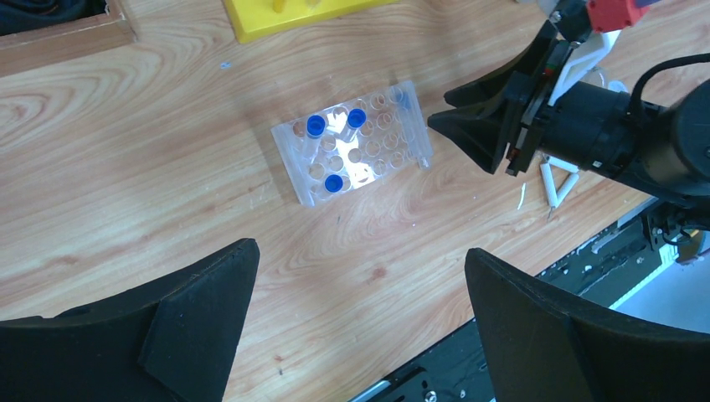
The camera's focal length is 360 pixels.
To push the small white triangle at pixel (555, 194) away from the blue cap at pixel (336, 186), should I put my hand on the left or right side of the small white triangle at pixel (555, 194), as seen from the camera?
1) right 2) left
2
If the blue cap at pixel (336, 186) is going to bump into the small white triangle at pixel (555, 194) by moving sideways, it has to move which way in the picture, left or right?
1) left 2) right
2
